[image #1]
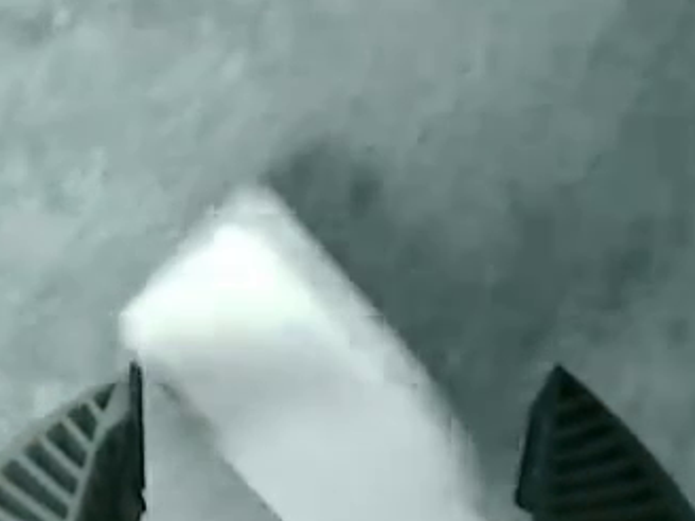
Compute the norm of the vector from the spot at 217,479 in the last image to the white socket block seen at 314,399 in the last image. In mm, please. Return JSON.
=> {"result_mm": 25}
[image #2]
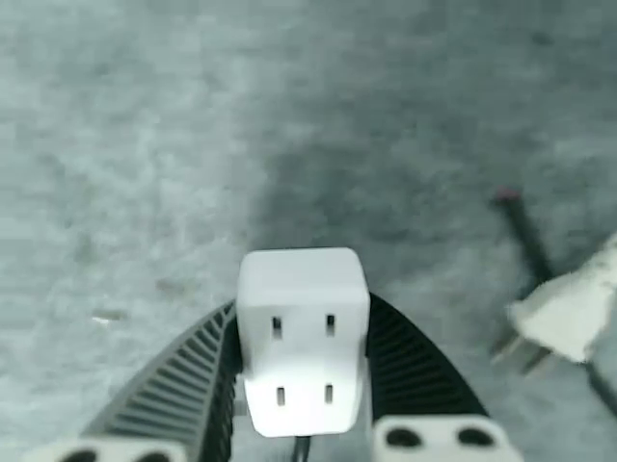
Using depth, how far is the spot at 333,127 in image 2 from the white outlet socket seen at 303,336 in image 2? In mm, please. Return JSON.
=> {"result_mm": 51}
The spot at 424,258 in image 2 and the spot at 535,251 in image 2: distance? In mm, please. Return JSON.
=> {"result_mm": 30}
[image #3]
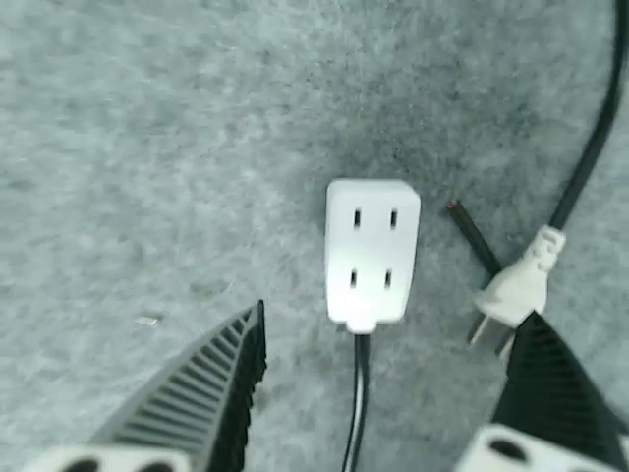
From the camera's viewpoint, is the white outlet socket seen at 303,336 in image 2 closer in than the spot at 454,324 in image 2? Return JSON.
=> {"result": true}
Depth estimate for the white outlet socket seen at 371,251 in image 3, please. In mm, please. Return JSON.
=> {"result_mm": 127}
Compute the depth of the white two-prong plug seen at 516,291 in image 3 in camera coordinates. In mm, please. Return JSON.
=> {"result_mm": 149}
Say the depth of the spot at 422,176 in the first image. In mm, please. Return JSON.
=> {"result_mm": 125}
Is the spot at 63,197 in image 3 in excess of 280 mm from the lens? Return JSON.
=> {"result": false}
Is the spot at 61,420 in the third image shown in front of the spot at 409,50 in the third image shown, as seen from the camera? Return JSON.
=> {"result": false}
